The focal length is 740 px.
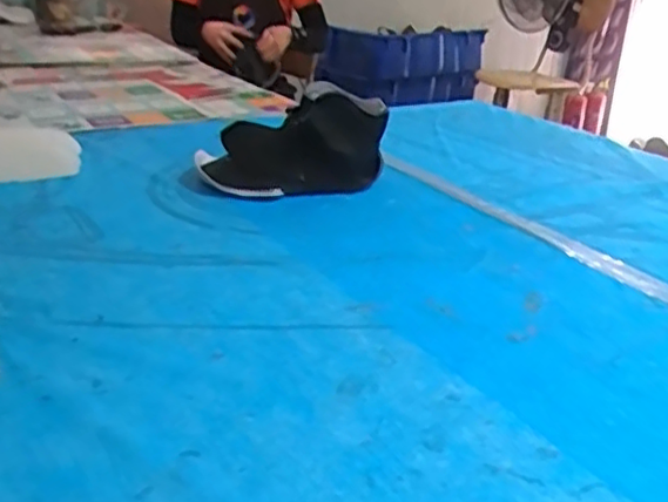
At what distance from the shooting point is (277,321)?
69.5 centimetres

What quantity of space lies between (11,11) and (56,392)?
7.107 feet

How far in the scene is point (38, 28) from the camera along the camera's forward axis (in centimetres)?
248.4

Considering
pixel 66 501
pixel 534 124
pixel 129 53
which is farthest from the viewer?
pixel 129 53

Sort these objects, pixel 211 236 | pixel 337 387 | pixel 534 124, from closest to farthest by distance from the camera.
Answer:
pixel 337 387 < pixel 211 236 < pixel 534 124

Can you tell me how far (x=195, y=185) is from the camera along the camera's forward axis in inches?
42.58

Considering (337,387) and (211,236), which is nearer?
(337,387)

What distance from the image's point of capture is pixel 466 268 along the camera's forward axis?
0.829 meters

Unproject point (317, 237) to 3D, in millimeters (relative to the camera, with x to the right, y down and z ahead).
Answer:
(-20, -16, 895)

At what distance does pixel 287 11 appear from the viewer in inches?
89.41

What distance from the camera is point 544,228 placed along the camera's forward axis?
0.949m

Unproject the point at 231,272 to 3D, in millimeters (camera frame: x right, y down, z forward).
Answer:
(-110, 23, 795)

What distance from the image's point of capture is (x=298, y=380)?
1.952ft

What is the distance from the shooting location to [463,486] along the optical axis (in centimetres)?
49.0

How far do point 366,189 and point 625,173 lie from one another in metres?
0.428

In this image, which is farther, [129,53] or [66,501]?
[129,53]

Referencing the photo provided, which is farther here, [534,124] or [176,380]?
[534,124]

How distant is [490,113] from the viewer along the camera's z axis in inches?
58.84

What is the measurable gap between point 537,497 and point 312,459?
149mm

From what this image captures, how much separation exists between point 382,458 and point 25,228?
0.607 m

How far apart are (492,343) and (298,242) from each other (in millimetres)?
296

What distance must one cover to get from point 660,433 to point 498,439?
4.84 inches

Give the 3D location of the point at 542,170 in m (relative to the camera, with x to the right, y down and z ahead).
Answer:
(0.332, -0.128, 1.180)
